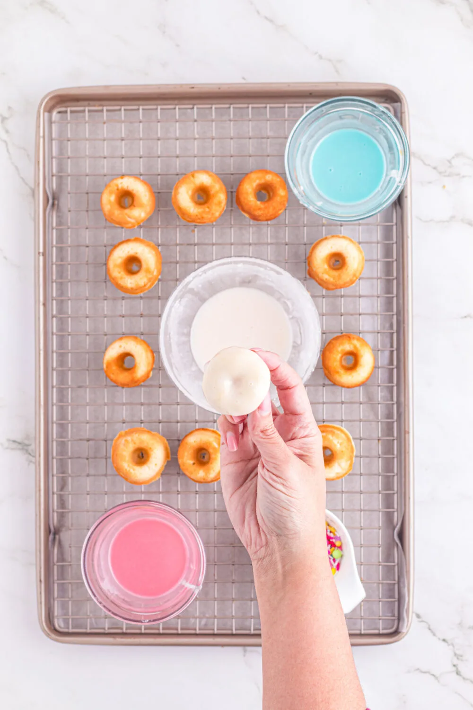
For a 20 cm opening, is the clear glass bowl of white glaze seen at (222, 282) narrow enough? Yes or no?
Yes.
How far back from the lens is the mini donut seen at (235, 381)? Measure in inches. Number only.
20.8
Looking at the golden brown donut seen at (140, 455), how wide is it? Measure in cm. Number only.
4.6
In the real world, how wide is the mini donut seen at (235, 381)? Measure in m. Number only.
0.046
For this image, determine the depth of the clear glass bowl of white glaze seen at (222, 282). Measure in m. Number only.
0.650
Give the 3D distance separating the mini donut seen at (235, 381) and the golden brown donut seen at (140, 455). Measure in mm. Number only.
162
